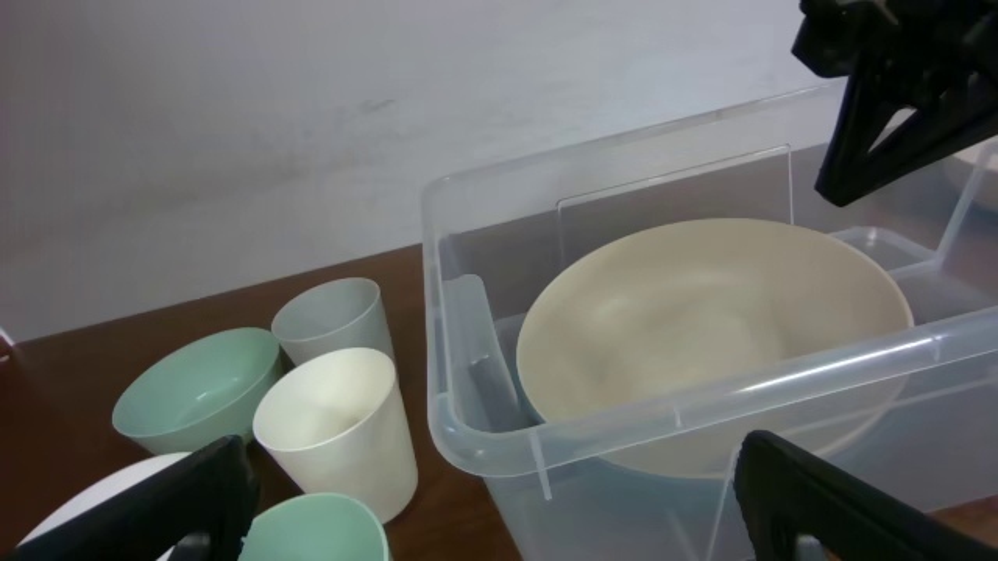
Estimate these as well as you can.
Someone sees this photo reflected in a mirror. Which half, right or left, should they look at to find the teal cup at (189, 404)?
right

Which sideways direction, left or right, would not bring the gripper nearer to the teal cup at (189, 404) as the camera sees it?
right

